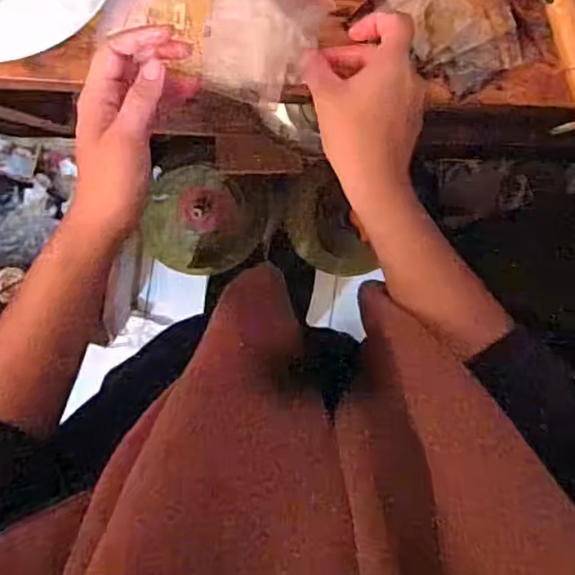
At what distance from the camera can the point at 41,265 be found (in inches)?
15.15

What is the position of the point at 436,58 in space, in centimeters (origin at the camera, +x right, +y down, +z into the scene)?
(11.6, -17.7, 45.1)

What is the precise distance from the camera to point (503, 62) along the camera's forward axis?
455mm

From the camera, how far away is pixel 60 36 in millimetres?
409

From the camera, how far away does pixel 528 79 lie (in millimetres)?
475

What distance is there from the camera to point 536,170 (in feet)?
2.442

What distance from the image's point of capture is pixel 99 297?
0.406 m

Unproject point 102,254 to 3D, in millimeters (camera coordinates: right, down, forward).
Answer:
(-112, -24, 390)

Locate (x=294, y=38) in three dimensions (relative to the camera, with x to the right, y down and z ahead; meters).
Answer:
(0.005, -0.184, 0.433)

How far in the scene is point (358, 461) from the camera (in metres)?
0.287

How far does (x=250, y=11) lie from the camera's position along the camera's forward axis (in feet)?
1.409

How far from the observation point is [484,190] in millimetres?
791
